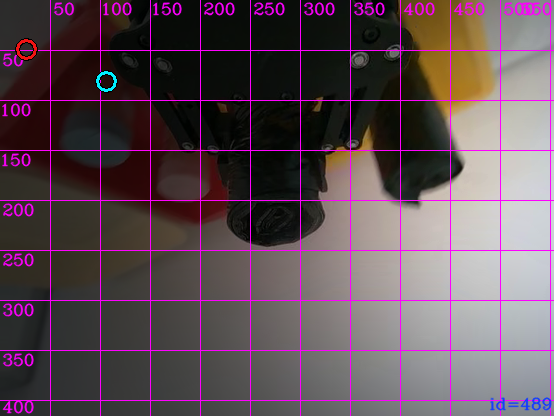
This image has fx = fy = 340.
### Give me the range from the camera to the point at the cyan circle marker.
268 millimetres

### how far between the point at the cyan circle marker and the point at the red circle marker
67 millimetres

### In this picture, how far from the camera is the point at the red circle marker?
266 millimetres

